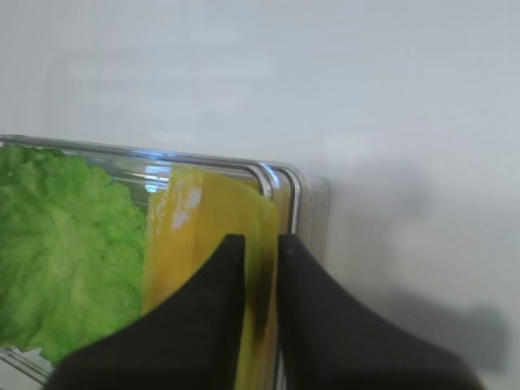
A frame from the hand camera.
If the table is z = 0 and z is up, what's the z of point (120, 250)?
3.2 cm.
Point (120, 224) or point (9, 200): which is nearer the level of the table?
Point (120, 224).
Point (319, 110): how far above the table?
0.0 cm.
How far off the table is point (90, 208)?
3.6 cm.
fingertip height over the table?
7.5 cm.
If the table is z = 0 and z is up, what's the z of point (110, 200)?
3.4 cm.
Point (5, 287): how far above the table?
5.4 cm.
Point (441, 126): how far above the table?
0.0 cm.
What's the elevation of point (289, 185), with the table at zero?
5.4 cm.
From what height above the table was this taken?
18.2 cm.
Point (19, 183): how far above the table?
5.1 cm.
